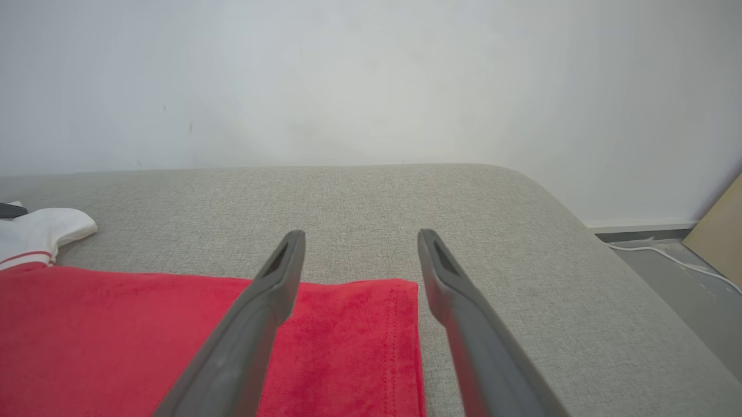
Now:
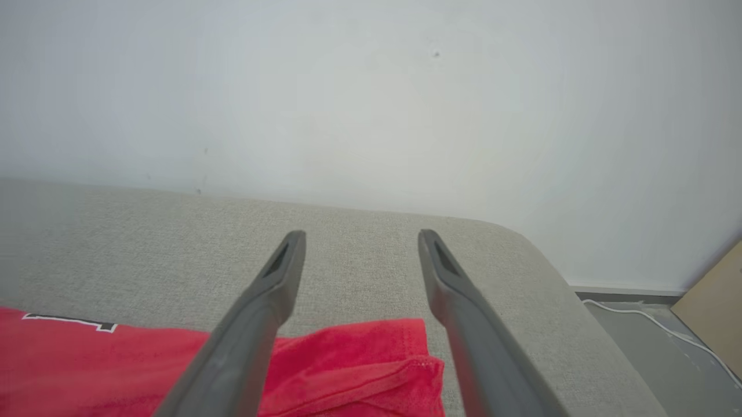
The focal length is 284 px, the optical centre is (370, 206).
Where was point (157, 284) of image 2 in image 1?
[150, 243]
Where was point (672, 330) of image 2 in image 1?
[686, 263]
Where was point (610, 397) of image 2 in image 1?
[621, 304]
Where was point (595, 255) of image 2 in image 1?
[601, 194]
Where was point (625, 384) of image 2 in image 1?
[637, 293]
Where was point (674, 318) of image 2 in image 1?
[686, 251]
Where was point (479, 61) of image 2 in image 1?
out of view
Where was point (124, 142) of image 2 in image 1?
[110, 131]
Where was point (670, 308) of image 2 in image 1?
[682, 241]
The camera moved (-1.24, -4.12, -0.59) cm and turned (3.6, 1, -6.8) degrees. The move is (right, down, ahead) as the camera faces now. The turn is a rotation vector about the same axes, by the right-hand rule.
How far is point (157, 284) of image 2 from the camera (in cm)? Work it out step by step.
Same point in image 1: (150, 243)
Lens distortion: small
Corrected for the turn = (150, 243) rotated by (-3.6, -1, 6.8) degrees = (136, 235)
Parallax in y = 235 - 284 = -49 px
Pixels from centre = 235 - 206 = 29 px
Depth = (focal length × move down - pixels from centre × move ahead) / parallax = (284 × (-4.12) - 29 × (-0.59)) / (-49) = (-1170.08 - (-17.11)) / (-49) = -1152.97 / (-49) = 23.5 cm
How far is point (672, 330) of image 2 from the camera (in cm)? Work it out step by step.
Same point in image 1: (686, 263)
Lens distortion: too large to triangulate
Estimated depth ≈ 71.4 cm
